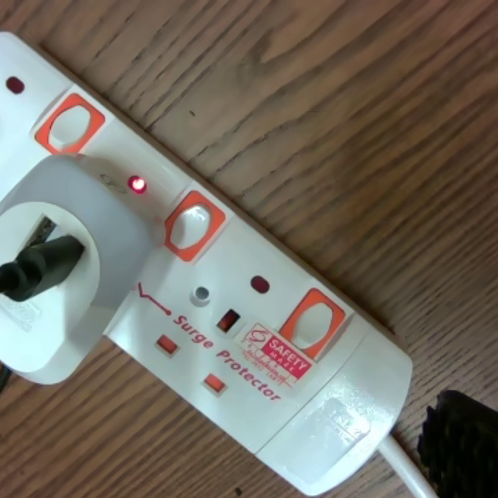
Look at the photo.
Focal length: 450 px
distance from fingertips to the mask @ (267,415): can't see any mask
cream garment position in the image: can't see any cream garment
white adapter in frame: true
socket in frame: true
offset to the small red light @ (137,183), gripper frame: left: 3 cm, up: 3 cm, forward: 8 cm
